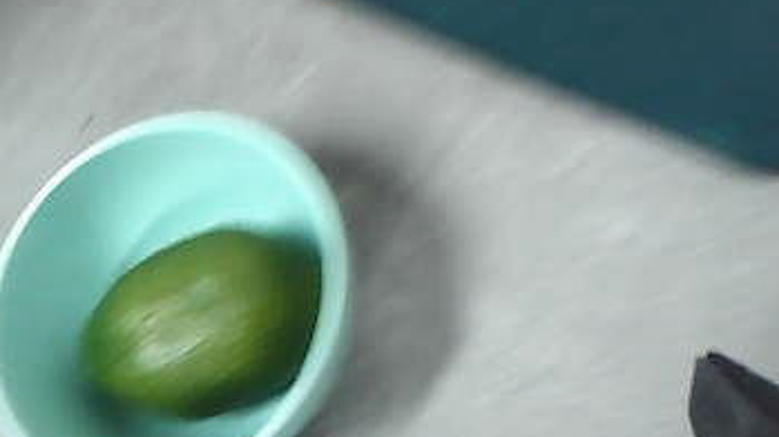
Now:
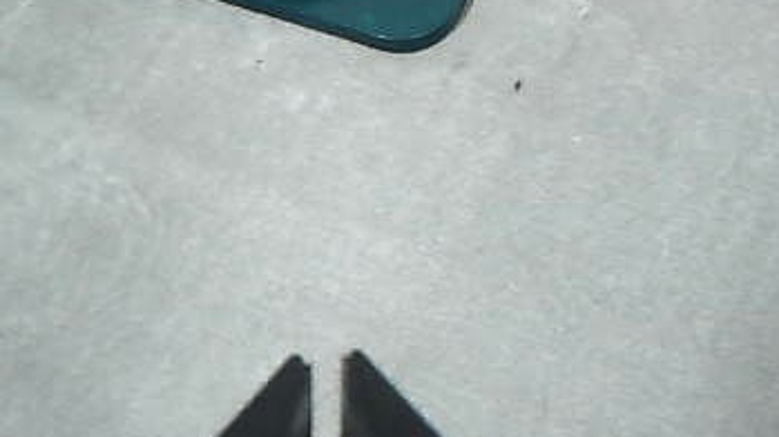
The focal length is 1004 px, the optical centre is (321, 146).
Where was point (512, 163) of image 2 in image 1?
out of view
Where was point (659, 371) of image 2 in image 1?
out of view
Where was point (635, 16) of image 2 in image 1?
out of view
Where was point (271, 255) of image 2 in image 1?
[576, 435]
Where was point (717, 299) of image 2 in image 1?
out of view
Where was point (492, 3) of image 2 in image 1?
out of view
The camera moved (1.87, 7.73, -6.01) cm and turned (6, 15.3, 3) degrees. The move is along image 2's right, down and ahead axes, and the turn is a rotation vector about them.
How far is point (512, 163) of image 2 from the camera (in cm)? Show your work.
Same point in image 1: out of view, so can't triangulate
Depth: about 37.1 cm
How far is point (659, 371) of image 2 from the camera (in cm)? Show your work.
Same point in image 1: out of view, so can't triangulate
Depth: about 32.6 cm
